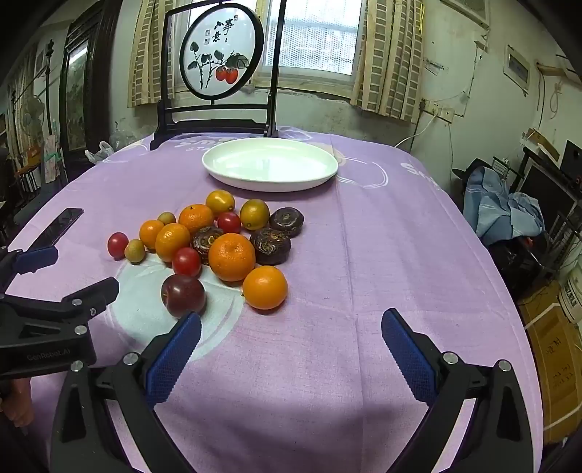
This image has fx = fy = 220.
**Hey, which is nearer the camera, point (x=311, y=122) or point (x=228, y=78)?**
Point (x=228, y=78).

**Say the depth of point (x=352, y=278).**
9.1 inches.

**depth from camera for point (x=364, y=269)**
9.5 inches.

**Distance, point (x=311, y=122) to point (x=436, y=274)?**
42.8 inches.

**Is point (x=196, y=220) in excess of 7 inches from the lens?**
Yes.

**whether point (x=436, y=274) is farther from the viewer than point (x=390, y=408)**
Yes.

